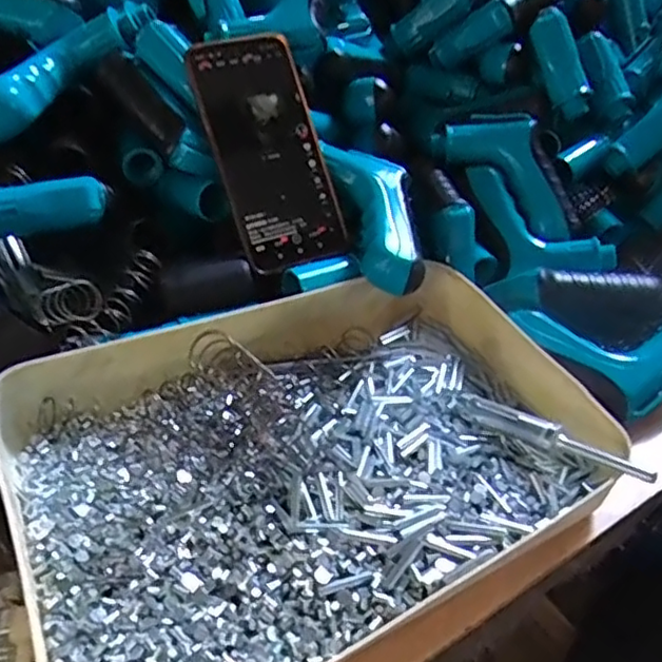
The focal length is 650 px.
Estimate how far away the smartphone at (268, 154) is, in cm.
46.3
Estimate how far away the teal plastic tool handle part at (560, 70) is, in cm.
53.8
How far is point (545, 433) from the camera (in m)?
0.384
